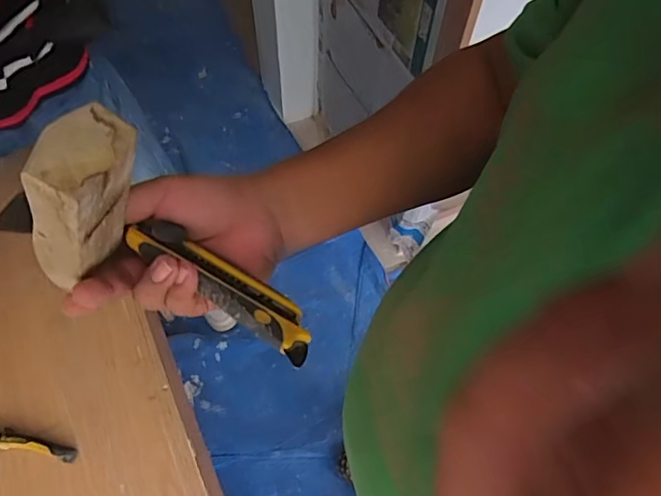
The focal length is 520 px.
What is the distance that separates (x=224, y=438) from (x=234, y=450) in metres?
0.040

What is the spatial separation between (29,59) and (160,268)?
0.572m

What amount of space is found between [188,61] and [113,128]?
1.762m

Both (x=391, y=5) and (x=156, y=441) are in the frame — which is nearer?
(x=156, y=441)

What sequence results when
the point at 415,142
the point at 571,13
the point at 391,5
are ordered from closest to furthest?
the point at 571,13 → the point at 415,142 → the point at 391,5

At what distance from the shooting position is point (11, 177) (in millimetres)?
926

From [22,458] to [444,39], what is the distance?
922 millimetres

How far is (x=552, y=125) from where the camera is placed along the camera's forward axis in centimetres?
26.7

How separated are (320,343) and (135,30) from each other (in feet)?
3.920

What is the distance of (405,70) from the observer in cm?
107.4

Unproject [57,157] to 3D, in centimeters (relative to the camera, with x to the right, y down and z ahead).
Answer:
(-11.5, -3.8, 22.1)

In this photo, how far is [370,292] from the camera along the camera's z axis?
1.485 meters

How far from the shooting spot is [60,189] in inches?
8.56

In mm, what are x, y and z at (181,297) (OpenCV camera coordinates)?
(-91, 30, 321)

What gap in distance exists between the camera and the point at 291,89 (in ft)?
5.836

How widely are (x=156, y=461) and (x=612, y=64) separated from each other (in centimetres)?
68.9

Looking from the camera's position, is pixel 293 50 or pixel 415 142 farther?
pixel 293 50

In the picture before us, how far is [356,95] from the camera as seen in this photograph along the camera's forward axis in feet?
4.659

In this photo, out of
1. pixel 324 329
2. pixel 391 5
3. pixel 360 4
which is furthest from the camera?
pixel 324 329

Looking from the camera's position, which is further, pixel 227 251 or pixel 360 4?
pixel 360 4

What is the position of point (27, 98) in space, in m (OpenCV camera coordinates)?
(-0.424, -0.209, 0.733)

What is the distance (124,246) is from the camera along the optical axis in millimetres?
344

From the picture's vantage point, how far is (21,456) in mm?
693
